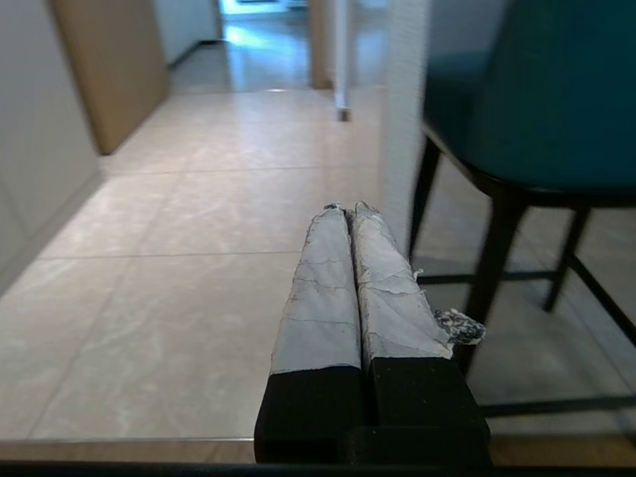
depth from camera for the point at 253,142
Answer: ~212.1 centimetres
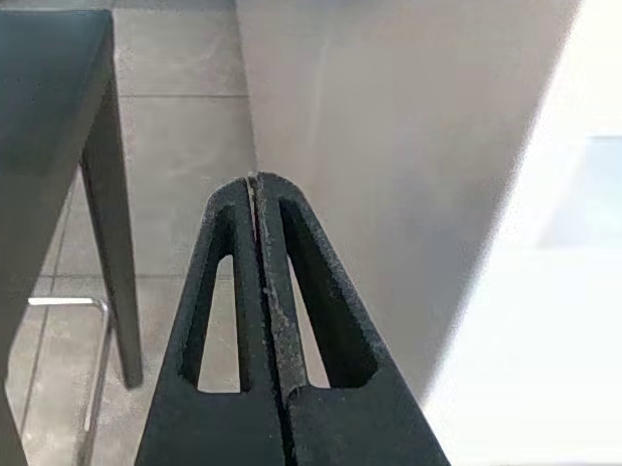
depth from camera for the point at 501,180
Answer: ~27.4 centimetres
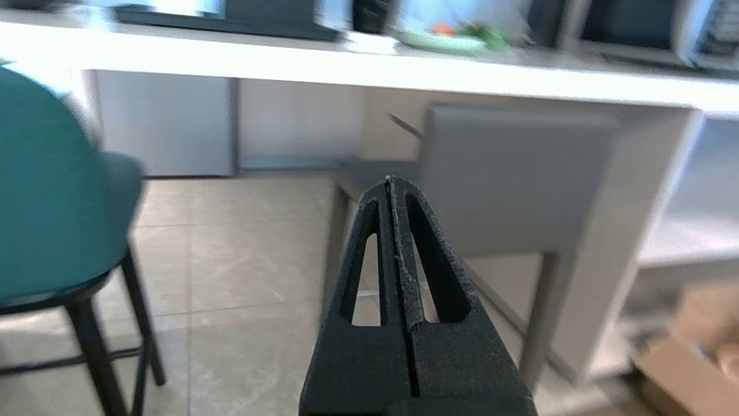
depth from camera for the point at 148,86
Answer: ~207.4 centimetres
